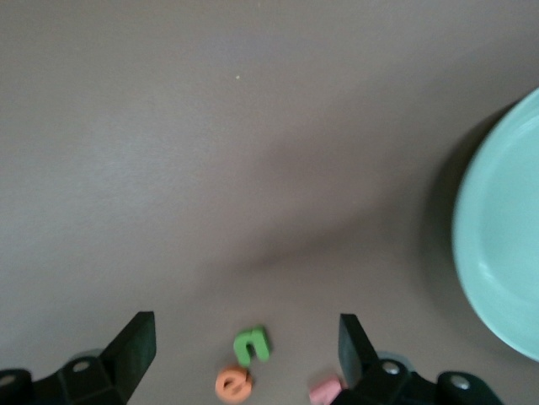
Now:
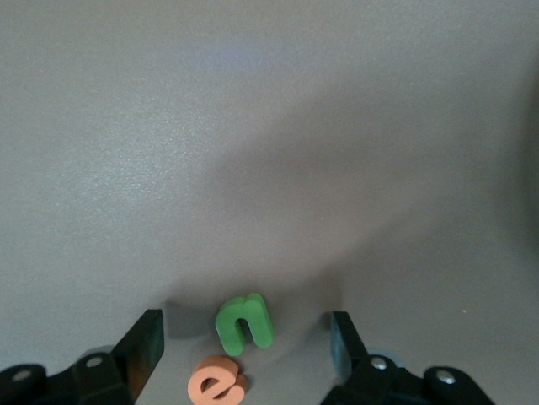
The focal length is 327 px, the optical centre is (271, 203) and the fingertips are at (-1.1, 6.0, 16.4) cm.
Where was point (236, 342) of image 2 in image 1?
[246, 357]
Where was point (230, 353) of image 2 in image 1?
[242, 364]
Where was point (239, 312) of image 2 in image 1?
[248, 338]
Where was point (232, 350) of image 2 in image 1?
[243, 362]
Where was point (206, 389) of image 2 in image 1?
[227, 386]
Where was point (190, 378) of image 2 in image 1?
[217, 379]
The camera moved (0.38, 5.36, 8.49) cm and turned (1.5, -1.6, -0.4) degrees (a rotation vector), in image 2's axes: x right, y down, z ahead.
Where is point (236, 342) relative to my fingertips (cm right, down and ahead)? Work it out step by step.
Same point in image 1: (246, 357)
Lens distortion: small
Corrected for the turn = (246, 357) rotated by (-1.5, 1.6, 0.4) degrees = (254, 367)
Parallax in y = 367 - 342 = 25 px
Pixels from centre = 367 - 203 = 164 px
Depth = (focal length × move down - pixels from centre × move ahead) / parallax = (327 × 5.36 - 164 × 8.49) / 25 = (1752.72 - 1392.36) / 25 = 360.36 / 25 = 14.4 cm
Right of the camera = (x - centre x) × depth / focal length = (236 - 271) × 14.4 / 327 = -1.5 cm
Down from the camera = (y - centre y) × depth / focal length = (342 - 203) × 14.4 / 327 = 6.1 cm
From the fingertips = (right, down, depth) - fingertips = (-1.5, 6.1, 14.4) - (-1.1, 6.0, 16.4) = (-0.4, 0.1, -2.0) cm
Between the fingers? yes
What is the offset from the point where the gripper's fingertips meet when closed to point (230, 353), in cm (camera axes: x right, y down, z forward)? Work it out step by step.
Same point in image 1: (242, 364)
Lens distortion: small
Corrected for the turn = (242, 364) rotated by (-1.5, 1.6, 0.4) degrees = (250, 374)
Parallax in y = 374 - 353 = 21 px
Pixels from centre = 374 - 203 = 171 px
Depth = (focal length × move down - pixels from centre × move ahead) / parallax = (327 × 5.36 - 171 × 8.49) / 21 = (1752.72 - 1451.79) / 21 = 300.93 / 21 = 14.3 cm
Right of the camera = (x - centre x) × depth / focal length = (230 - 271) × 14.3 / 327 = -1.8 cm
Down from the camera = (y - centre y) × depth / focal length = (353 - 203) × 14.3 / 327 = 6.6 cm
From the fingertips = (right, down, depth) - fingertips = (-1.8, 6.6, 14.3) - (-1.1, 6.0, 16.4) = (-0.7, 0.6, -2.1) cm
Between the fingers? yes
